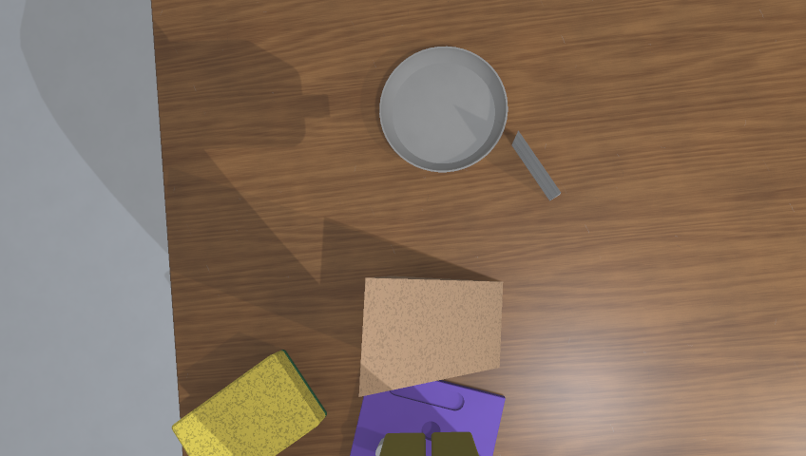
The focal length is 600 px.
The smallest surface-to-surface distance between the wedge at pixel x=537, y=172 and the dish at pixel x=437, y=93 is 1.1cm.
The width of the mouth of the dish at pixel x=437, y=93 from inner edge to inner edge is 10.9cm.
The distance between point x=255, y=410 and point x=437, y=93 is 31.6cm.
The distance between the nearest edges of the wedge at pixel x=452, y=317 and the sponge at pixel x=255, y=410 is 7.0cm.
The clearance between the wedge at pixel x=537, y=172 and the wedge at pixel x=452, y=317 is 8.2cm.
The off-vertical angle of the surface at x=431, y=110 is 90°.
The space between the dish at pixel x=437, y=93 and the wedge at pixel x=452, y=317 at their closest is 9.2cm.
